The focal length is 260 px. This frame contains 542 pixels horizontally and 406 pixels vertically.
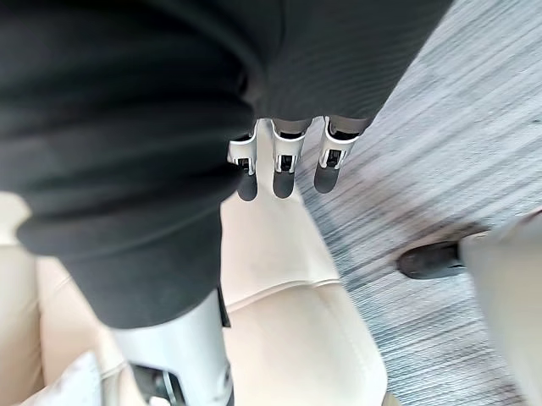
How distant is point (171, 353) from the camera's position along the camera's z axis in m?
0.064

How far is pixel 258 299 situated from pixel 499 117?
21.26 inches

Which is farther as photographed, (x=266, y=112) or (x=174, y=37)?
(x=266, y=112)

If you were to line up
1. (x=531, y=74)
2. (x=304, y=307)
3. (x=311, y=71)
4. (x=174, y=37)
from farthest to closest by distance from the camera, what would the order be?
(x=531, y=74) → (x=304, y=307) → (x=311, y=71) → (x=174, y=37)

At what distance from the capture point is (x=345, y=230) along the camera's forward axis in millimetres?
597

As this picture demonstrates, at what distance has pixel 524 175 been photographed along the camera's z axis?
44.0 cm

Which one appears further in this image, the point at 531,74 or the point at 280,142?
the point at 531,74

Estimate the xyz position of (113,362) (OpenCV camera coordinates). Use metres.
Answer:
(-0.210, 0.206, 0.353)

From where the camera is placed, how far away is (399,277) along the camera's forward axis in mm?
532

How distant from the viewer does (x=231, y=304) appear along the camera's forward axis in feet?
0.978

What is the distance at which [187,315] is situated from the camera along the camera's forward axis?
0.210 ft

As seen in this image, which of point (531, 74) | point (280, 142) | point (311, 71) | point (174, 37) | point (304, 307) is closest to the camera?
point (174, 37)

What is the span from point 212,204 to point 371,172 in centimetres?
58.9

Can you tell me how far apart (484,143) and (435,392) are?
47.9 centimetres

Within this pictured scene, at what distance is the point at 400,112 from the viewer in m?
0.563

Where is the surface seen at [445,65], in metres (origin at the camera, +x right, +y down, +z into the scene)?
(0.366, -0.301, 0.516)

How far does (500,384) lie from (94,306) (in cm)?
65.7

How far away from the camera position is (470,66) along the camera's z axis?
0.494 m

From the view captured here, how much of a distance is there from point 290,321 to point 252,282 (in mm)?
68

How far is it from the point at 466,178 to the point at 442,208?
0.224ft

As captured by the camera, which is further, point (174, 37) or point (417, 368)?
point (417, 368)

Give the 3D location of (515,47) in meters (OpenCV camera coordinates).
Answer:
(0.463, -0.308, 0.460)

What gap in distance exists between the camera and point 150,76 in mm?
42
